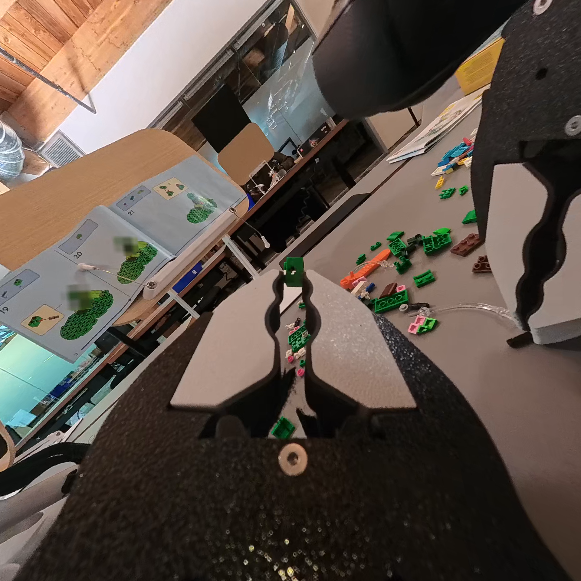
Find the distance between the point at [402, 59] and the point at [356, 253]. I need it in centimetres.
My estimate is 32.4 centimetres.
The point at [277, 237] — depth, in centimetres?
It's roughly 200.2 centimetres from the lens.
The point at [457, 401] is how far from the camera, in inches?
I'd say 2.6 inches.
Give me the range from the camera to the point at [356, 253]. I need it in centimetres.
About 36.7 centimetres.
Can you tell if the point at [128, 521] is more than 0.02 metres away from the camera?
Yes.
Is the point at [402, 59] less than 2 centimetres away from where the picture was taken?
No.
